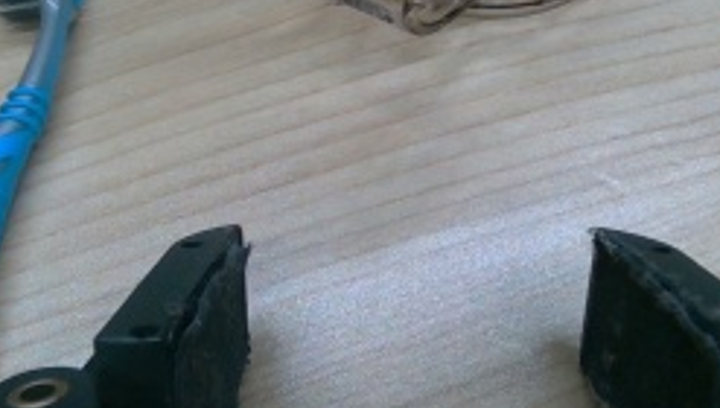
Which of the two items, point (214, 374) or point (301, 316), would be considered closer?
point (214, 374)

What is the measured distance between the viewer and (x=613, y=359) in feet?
0.272

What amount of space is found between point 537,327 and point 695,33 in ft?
0.287

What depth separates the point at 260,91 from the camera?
13.8 centimetres

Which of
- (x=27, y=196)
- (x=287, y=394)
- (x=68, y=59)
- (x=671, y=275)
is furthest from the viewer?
(x=68, y=59)

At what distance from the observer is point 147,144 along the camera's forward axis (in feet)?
0.427

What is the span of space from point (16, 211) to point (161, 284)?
0.062 metres

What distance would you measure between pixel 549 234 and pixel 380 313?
0.036 meters

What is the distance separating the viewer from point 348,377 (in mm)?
103

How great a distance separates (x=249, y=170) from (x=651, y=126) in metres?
0.084

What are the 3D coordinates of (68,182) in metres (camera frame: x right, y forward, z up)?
(-0.058, 0.125, 0.004)

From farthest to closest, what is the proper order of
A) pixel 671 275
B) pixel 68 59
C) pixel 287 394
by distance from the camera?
pixel 68 59, pixel 287 394, pixel 671 275

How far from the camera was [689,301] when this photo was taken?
7.0 centimetres

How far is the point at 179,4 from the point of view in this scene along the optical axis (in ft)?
0.504

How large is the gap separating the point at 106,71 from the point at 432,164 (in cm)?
7.5

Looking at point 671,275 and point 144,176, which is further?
point 144,176

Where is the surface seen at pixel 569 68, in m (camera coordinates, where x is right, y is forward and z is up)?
(0.047, 0.143, 0.030)

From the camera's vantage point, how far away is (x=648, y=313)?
0.247ft

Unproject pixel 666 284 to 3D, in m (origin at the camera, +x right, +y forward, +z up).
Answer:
(0.036, 0.075, -0.010)

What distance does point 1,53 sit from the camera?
14.4cm

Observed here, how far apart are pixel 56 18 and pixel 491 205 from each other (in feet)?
0.329

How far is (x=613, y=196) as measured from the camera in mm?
124

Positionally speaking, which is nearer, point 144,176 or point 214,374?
point 214,374
